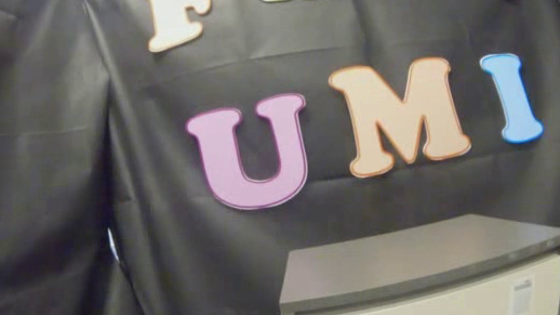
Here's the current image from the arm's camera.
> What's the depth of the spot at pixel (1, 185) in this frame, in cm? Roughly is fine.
I'd estimate 52 cm.
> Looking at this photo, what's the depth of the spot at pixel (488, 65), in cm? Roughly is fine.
Close to 78 cm.
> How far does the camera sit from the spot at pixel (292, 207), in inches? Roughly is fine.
About 31 in from the camera.
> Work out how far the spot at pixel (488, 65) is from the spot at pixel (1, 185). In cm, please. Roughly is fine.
114 cm
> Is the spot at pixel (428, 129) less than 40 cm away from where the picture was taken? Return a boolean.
false
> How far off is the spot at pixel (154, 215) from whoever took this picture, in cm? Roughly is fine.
Around 81 cm.
